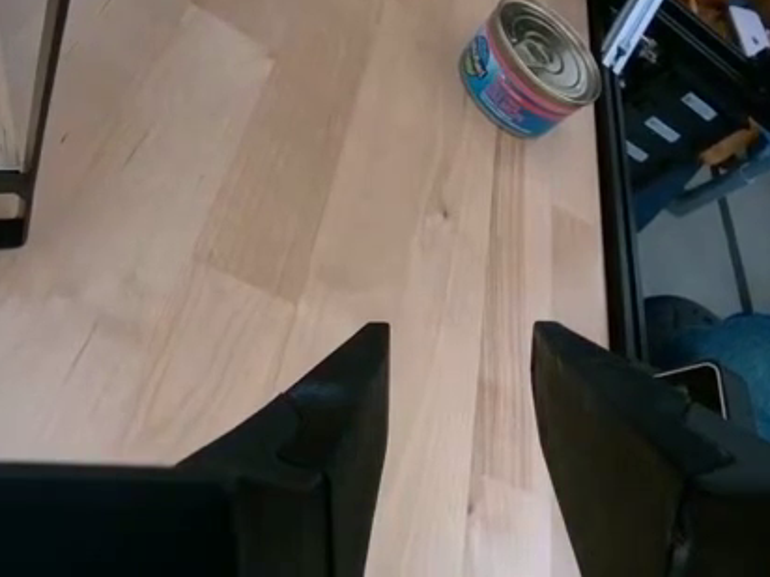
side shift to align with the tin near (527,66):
right 70 mm
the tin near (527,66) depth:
356 mm
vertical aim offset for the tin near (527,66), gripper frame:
up 34 mm
